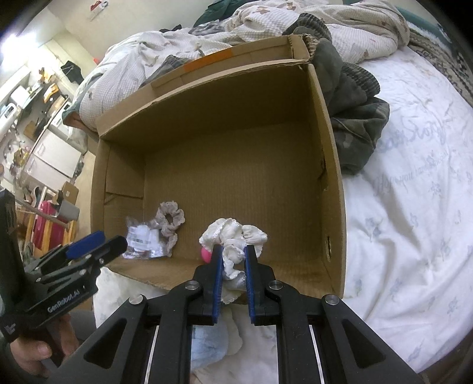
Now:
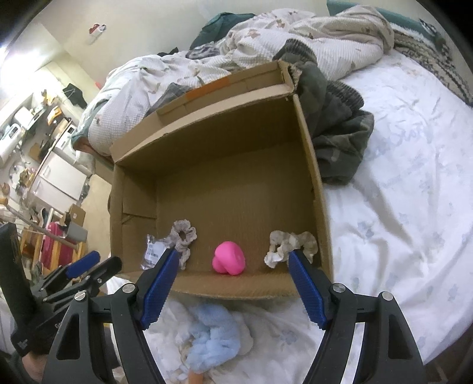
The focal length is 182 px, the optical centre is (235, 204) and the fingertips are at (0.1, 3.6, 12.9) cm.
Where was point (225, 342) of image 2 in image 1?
[211, 343]
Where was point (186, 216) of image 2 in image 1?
[174, 197]
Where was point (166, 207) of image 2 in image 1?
[154, 186]
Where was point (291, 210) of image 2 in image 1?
[292, 196]
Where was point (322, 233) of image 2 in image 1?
[333, 224]
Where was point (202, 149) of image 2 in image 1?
[197, 122]
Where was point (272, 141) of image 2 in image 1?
[276, 117]
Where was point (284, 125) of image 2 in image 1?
[292, 100]
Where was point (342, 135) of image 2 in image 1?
[356, 120]
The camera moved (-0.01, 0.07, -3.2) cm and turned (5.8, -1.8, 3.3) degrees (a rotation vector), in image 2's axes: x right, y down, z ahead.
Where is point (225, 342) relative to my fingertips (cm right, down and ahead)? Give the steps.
In image 1: (211, 343)
Lens distortion: noticeable, but triangulation still works here
Corrected for the turn = (211, 343) rotated by (-5.8, 1.8, -3.3) degrees = (224, 375)
Shift in y = 375 - 342 = 33 px
Pixels from centre = 375 - 204 = 171 px
Depth = (focal length * move down - pixels from centre * move ahead) / shift = (182 * 0.07 - 171 * (-3.2)) / 33 = (12.74 - (-547.2)) / 33 = 559.94 / 33 = 17.0 cm
Right of the camera ~ -1.1 cm
Down from the camera ~ 16.3 cm
Offset = (right, down, depth) - fingertips = (-1.1, 16.3, 17.0) - (0.1, 3.6, 12.9) = (-1.2, 12.7, 4.1) cm
Would the fingertips close on that exact spot? no
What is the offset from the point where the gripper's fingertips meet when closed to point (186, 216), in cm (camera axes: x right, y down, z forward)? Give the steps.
In image 1: (174, 197)
Lens distortion: small
Corrected for the turn = (174, 197) rotated by (-5.8, 1.8, -3.3) degrees = (180, 219)
Shift in x = 180 - 186 = -6 px, too small to triangulate
Depth by eye ~ 29.5 cm
Right of the camera ~ -8.1 cm
Down from the camera ~ 2.0 cm
Offset = (right, down, depth) - fingertips = (-8.1, 2.0, 29.5) - (0.1, 3.6, 12.9) = (-8.2, -1.6, 16.6) cm
Would the fingertips close on that exact spot? no
